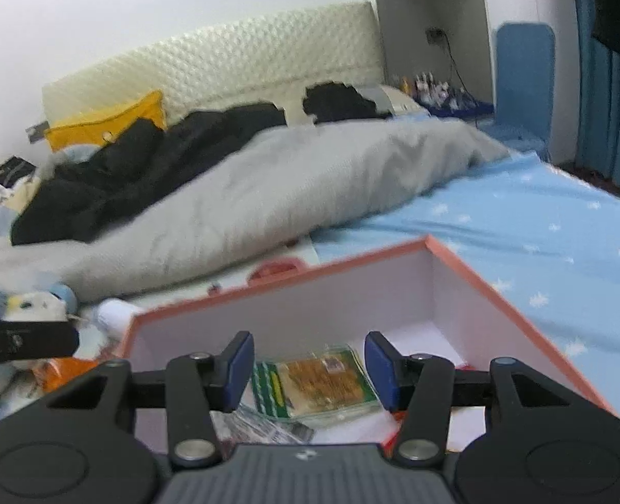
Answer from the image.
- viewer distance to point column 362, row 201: 67.1 cm
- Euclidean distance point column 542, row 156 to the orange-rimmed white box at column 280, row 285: 148.8 cm
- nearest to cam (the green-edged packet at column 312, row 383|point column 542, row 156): the green-edged packet at column 312, row 383
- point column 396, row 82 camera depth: 191.1 cm
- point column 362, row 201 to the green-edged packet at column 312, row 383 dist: 37.9 cm
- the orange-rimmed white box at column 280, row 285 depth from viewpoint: 39.0 cm
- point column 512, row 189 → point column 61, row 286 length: 87.6 cm
